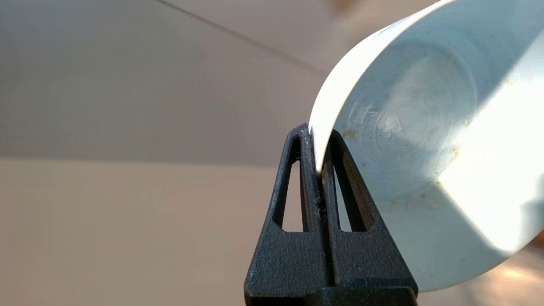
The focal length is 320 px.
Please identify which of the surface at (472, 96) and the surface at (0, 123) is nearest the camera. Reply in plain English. The surface at (472, 96) is closest.
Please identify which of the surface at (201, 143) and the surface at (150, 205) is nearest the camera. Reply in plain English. The surface at (150, 205) is closest.
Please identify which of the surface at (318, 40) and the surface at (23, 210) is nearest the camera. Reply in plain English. The surface at (23, 210) is closest.
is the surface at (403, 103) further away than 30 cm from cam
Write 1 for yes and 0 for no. 0
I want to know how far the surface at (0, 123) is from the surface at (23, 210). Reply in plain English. 5.9 cm
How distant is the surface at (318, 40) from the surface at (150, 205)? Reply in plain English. About 51.2 cm apart.
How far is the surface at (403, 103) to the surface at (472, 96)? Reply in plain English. My estimate is 3.9 cm.
